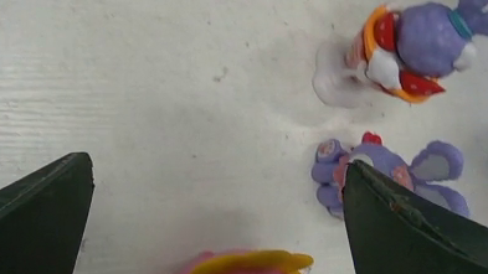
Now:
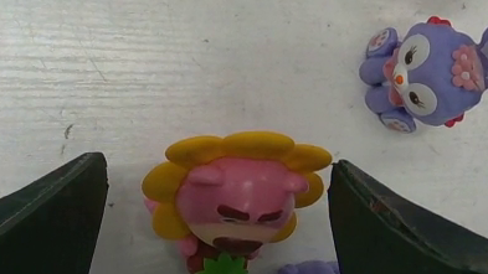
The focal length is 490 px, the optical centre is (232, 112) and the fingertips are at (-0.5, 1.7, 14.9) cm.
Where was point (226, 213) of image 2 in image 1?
out of view
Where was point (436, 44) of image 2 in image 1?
[377, 162]
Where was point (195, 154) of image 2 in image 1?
[217, 270]
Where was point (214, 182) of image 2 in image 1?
out of view
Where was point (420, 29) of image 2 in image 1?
[363, 148]
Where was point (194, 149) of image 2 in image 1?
[217, 266]
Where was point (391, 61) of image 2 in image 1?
[339, 168]
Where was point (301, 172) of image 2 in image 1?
out of view
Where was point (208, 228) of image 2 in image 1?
out of view
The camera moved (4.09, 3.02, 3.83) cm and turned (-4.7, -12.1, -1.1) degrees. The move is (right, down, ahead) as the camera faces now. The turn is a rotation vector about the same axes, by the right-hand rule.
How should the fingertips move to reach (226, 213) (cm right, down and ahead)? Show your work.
In image 1: out of view, so can't triangulate
Depth by eye ~ 13.6 cm
Right of the camera = (x - centre x) * depth / focal length = (226 - 232) * 13.6 / 490 = -0.2 cm
Down from the camera = (y - centre y) * depth / focal length = (213 - 112) * 13.6 / 490 = 2.8 cm
Offset = (right, down, depth) - fingertips = (-0.2, 2.8, 13.6) - (-0.5, 1.7, 14.9) = (0.3, 1.1, -1.3) cm
If I closed now, would that point be between the fingertips? yes
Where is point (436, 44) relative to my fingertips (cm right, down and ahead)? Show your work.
In image 1: (377, 162)
Lens distortion: small
With the camera's turn undone = (377, 162) rotated by (4.7, 12.1, 1.1) degrees = (497, 128)
Disparity in y = 128 - 44 = 84 px
Pixels from centre = 128 - 112 = 16 px
Depth = (focal length * move down - pixels from centre * move ahead) / disparity = (490 * 3.02 - 16 * 3.83) / 84 = (1479.8 - 61.28) / 84 = 1418.52 / 84 = 16.9 cm
Right of the camera = (x - centre x) * depth / focal length = (436 - 232) * 16.9 / 490 = 7.0 cm
Down from the camera = (y - centre y) * depth / focal length = (44 - 112) * 16.9 / 490 = -2.3 cm
Offset = (right, down, depth) - fingertips = (7.0, -2.3, 16.9) - (-0.5, 1.7, 14.9) = (7.5, -4.0, 2.0) cm
If I closed now, would that point be between the fingertips? no
